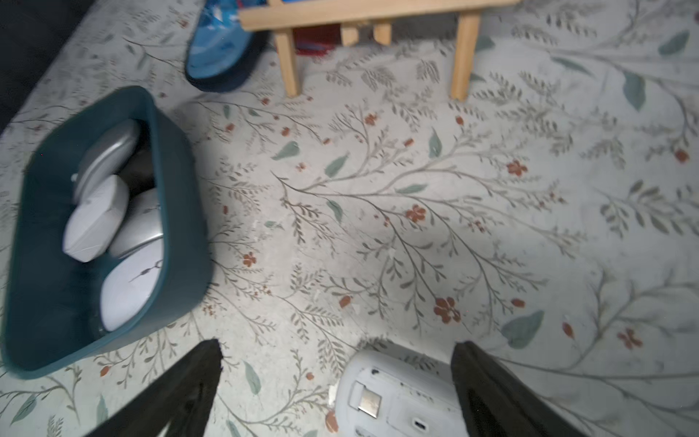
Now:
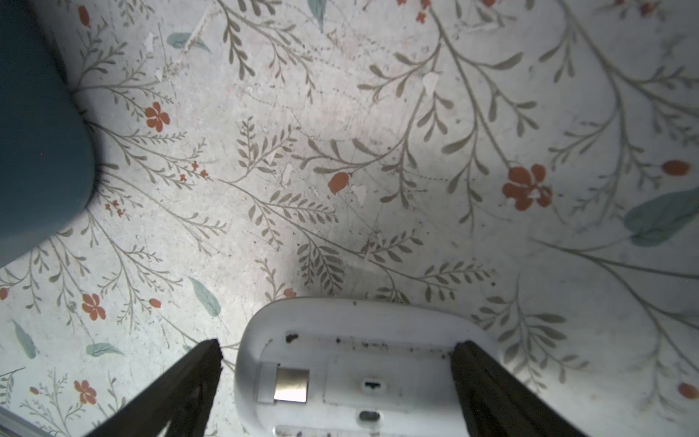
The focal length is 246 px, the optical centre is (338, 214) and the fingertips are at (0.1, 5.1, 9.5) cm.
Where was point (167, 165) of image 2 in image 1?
[248, 286]
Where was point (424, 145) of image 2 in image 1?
[390, 283]
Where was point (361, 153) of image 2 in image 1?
[357, 286]
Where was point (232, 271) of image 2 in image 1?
[274, 357]
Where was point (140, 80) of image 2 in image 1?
[245, 240]
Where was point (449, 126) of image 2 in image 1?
[402, 274]
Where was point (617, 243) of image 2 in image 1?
[502, 346]
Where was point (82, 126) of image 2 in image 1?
[209, 262]
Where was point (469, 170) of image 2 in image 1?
[415, 298]
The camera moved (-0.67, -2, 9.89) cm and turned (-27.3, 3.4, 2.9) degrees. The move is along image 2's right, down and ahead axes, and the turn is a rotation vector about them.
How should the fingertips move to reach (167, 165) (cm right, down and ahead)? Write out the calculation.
Same point in image 1: (248, 286)
Lens distortion: small
With the camera's turn undone = (248, 286) rotated by (27.3, -3.4, -2.9) degrees = (234, 171)
Disparity in x = 234 - 167 = 67 px
Pixels from centre = 234 - 338 = -104 px
Depth = (focal length · move right - pixels from centre · move ahead) / disparity = (246 · (-0.67) - (-104) · 9.89) / 67 = (-164.82 - (-1028.56)) / 67 = 863.74 / 67 = 12.9 cm
Right of the camera ≈ -9.0 cm
Down from the camera ≈ -2.4 cm
Offset = (right, down, depth) - fingertips = (-9.0, -2.4, 12.9) - (0.1, 5.1, 9.5) = (-9.1, -7.5, 3.4) cm
Would closing now pinch that exact spot? no
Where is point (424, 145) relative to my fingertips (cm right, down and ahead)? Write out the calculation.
Same point in image 1: (390, 283)
Lens distortion: small
With the camera's turn undone = (390, 283) rotated by (27.3, -3.4, -2.9) degrees = (374, 161)
Disparity in x = 374 - 424 = -50 px
Pixels from centre = 374 - 338 = 36 px
Depth = (focal length · move right - pixels from centre · move ahead) / disparity = (246 · (-0.67) - 36 · 9.89) / (-50) = (-164.82 - 356.04) / (-50) = -520.86 / (-50) = 10.4 cm
Right of the camera ≈ 3.6 cm
Down from the camera ≈ -2.7 cm
Offset = (right, down, depth) - fingertips = (3.6, -2.7, 10.4) - (0.1, 5.1, 9.5) = (3.5, -7.8, 0.9) cm
Would closing now pinch that exact spot? no
